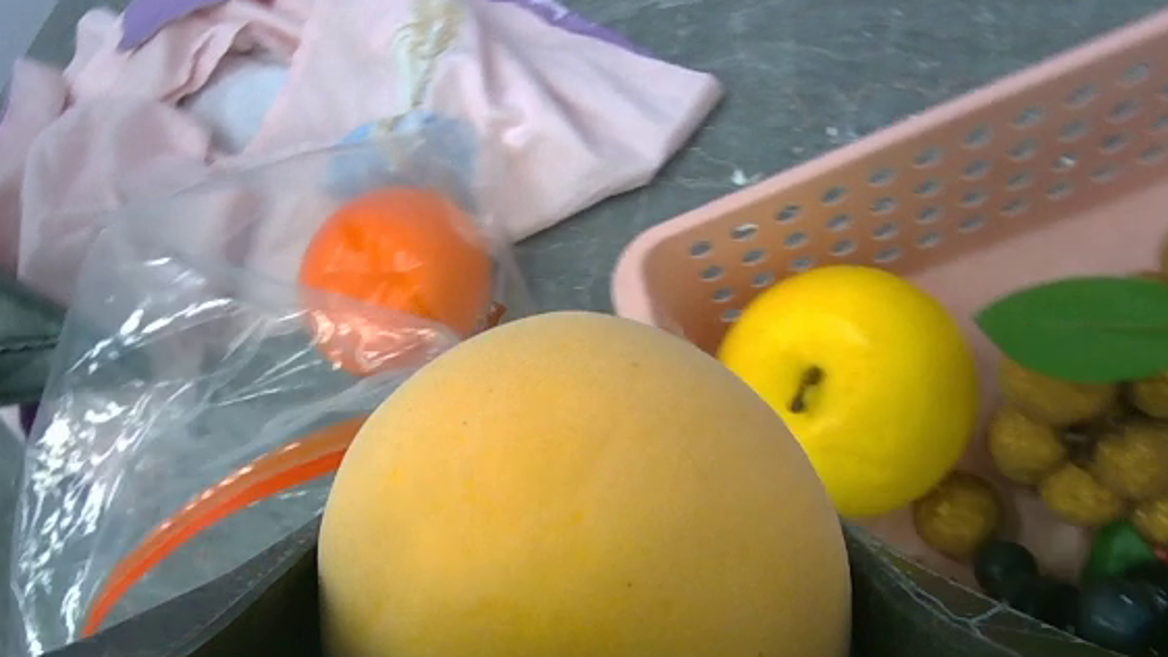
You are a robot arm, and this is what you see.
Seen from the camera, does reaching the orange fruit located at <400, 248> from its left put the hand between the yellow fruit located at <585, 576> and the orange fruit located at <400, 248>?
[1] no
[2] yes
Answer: 1
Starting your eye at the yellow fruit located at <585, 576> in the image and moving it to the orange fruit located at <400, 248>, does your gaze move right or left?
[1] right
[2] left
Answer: 2
